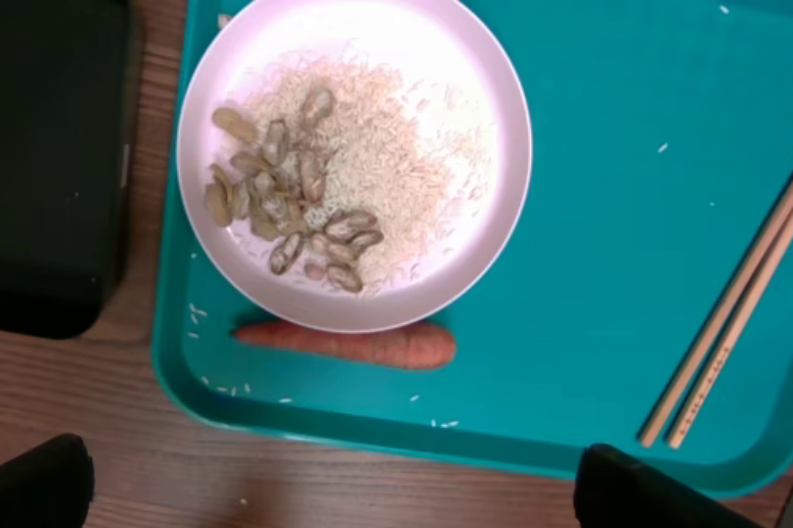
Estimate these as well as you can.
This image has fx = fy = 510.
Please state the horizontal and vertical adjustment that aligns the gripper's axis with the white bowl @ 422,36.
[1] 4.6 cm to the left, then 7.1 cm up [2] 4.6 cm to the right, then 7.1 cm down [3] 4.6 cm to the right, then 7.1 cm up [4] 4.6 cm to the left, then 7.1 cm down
3
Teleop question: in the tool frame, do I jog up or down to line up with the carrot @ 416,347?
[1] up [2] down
2
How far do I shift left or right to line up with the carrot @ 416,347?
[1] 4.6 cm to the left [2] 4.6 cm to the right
2
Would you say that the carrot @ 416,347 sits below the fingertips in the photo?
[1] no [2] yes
1
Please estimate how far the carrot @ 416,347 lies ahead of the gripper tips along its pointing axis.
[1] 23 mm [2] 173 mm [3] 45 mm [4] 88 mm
2
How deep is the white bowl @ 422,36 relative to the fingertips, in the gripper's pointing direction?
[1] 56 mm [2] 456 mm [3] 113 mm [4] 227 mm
4
